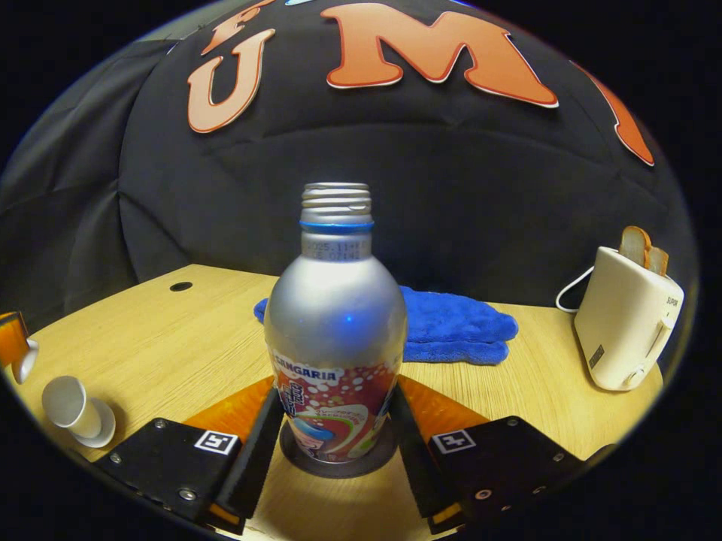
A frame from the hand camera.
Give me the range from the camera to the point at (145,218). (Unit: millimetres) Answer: It's 446 mm away.
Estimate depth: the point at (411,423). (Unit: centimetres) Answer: Around 8.9 cm.
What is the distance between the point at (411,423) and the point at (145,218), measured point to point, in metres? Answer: Just about 0.741 m.
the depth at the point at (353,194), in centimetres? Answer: 7.8 cm.
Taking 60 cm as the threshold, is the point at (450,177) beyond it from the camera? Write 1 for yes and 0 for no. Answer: 0
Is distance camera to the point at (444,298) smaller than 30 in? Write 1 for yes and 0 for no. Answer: 1
